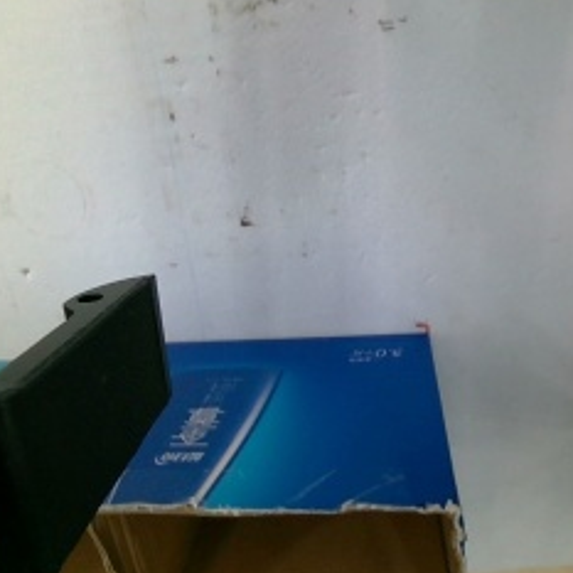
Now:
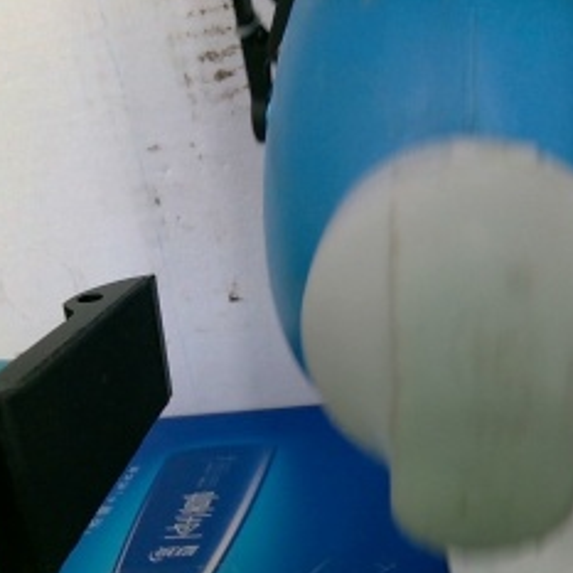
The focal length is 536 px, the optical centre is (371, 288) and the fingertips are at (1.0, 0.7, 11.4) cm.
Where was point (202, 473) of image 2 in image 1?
[208, 391]
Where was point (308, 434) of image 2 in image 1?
[317, 362]
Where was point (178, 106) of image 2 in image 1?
[198, 16]
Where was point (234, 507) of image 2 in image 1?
[240, 422]
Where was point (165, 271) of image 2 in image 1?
[176, 191]
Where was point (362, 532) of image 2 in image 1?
[370, 448]
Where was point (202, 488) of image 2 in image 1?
[208, 404]
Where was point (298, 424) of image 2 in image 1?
[307, 353]
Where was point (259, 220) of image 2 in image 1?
[275, 142]
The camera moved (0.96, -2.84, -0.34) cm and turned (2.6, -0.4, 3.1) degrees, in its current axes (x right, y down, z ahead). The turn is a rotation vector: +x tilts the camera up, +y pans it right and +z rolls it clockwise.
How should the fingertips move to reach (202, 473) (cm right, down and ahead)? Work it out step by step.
Same point in image 1: (208, 391)
Lens distortion: small
Without the rotation = (208, 391) rotated by (-2.6, 0.4, -3.1) degrees = (217, 425)
Parallax in y = 425 - 473 = -48 px
Pixels from centre = 425 - 288 = 137 px
Depth = (focal length * move down - pixels from centre * move ahead) / parallax = (536 * (-2.84) - 137 * (-0.34)) / (-48) = (-1522.24 - (-46.58)) / (-48) = -1475.66 / (-48) = 30.7 cm
Right of the camera = (x - centre x) * depth / focal length = (202 - 371) * 30.7 / 536 = -9.7 cm
Down from the camera = (y - centre y) * depth / focal length = (473 - 288) * 30.7 / 536 = 10.6 cm
Offset = (right, down, depth) - fingertips = (-9.7, 10.6, 30.7) - (1.0, 0.7, 11.4) = (-10.7, 9.9, 19.3) cm
Would the fingertips close on that exact spot? no
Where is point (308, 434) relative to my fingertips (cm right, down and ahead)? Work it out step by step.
Same point in image 1: (317, 362)
Lens distortion: small
Without the rotation = (317, 362) rotated by (-2.6, 0.4, -3.1) degrees = (325, 390)
Parallax in y = 390 - 434 = -44 px
Pixels from centre = 390 - 288 = 102 px
Depth = (focal length * move down - pixels from centre * move ahead) / parallax = (536 * (-2.84) - 102 * (-0.34)) / (-44) = (-1522.24 - (-34.68)) / (-44) = -1487.56 / (-44) = 33.8 cm
Right of the camera = (x - centre x) * depth / focal length = (308 - 371) * 33.8 / 536 = -4.0 cm
Down from the camera = (y - centre y) * depth / focal length = (434 - 288) * 33.8 / 536 = 9.2 cm
Offset = (right, down, depth) - fingertips = (-4.0, 9.2, 33.8) - (1.0, 0.7, 11.4) = (-5.0, 8.5, 22.4) cm
Would the fingertips close on that exact spot? no
